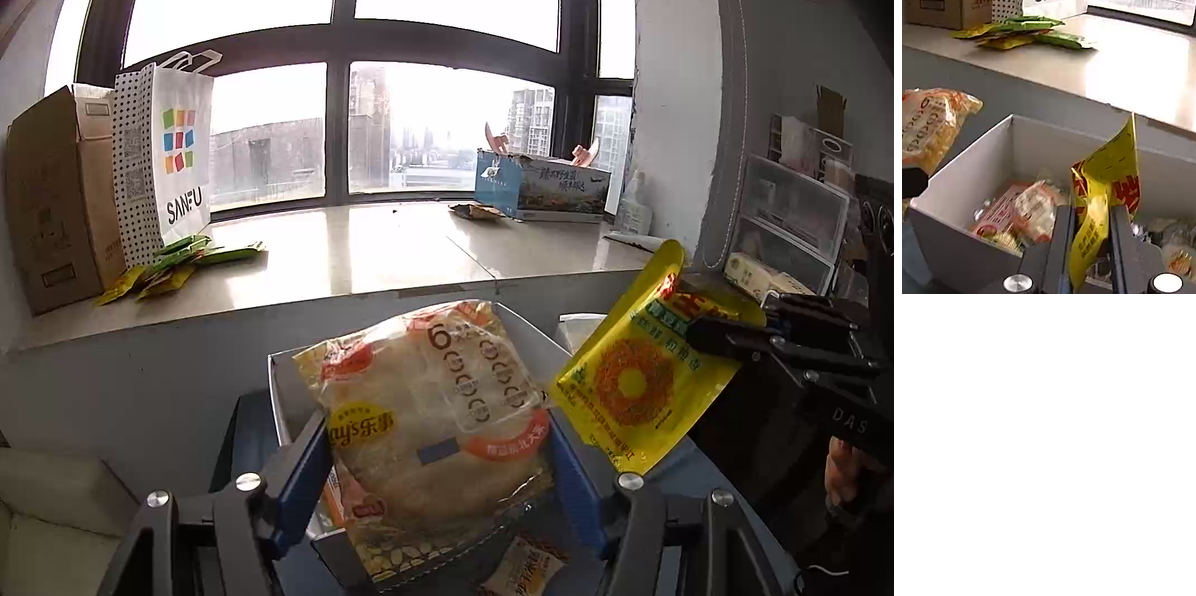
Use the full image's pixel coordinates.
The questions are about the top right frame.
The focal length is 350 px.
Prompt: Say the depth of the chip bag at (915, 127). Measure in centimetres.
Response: About 19.5 centimetres.

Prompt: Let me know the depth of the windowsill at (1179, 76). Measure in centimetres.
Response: About 59.0 centimetres.

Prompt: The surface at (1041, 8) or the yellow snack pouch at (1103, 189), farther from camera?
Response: The surface at (1041, 8).

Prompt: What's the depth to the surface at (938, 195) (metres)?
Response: About 0.360 metres.

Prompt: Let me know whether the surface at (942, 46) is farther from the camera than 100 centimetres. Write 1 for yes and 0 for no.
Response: 0

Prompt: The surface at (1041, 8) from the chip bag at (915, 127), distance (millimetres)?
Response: About 735 millimetres.

